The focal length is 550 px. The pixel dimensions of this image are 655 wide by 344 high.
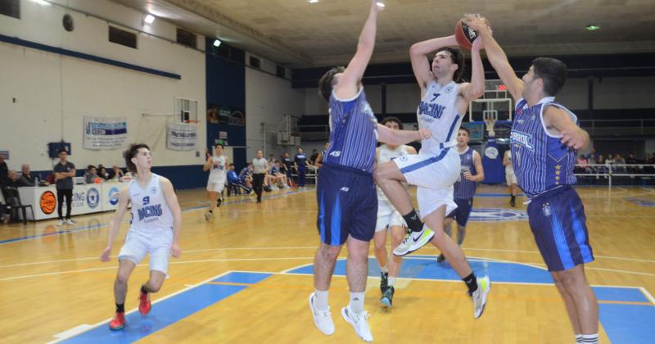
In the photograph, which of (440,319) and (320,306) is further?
(440,319)

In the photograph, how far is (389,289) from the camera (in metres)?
5.46

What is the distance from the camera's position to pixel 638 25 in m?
24.3

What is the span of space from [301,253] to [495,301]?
3.63 metres

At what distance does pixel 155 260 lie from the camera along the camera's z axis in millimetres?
5176

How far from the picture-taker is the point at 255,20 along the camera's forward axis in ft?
75.2

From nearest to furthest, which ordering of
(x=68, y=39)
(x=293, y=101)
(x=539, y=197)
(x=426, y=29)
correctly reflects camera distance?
(x=539, y=197) → (x=68, y=39) → (x=426, y=29) → (x=293, y=101)

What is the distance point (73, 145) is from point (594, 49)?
82.3 feet

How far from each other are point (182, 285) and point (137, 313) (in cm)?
111

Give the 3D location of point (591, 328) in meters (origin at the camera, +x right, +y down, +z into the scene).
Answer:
(1.64, 0.97, 3.43)

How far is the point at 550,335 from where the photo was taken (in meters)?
4.52

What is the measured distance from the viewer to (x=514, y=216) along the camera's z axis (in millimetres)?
13266

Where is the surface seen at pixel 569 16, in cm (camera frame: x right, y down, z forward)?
(986, -632, 2244)

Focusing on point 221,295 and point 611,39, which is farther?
point 611,39

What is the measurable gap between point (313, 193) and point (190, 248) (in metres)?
12.9

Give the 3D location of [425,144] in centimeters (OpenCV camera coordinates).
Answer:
(82, -23, 459)

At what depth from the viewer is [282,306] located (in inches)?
217

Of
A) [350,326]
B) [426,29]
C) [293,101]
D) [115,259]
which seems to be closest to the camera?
[350,326]

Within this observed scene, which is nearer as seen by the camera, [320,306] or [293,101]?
[320,306]

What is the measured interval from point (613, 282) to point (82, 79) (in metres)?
16.2

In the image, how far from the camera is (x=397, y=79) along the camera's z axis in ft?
101

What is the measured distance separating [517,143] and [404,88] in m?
30.0

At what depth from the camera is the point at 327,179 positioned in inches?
149
